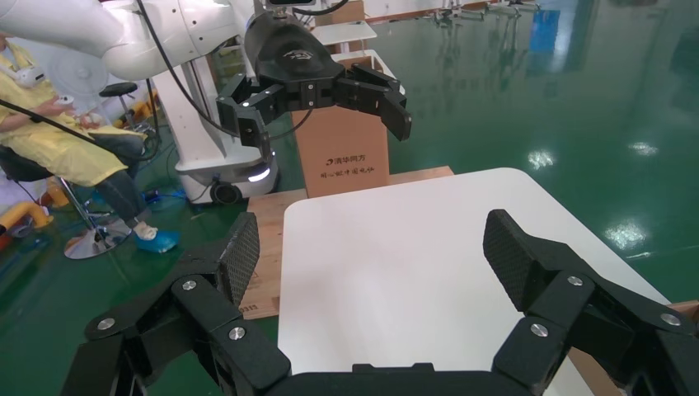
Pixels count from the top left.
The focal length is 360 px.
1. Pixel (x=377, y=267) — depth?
Roughly 63.5cm from the viewpoint.
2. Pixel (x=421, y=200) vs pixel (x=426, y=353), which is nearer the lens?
The nearer one is pixel (x=426, y=353).
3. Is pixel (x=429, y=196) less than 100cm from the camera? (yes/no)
yes
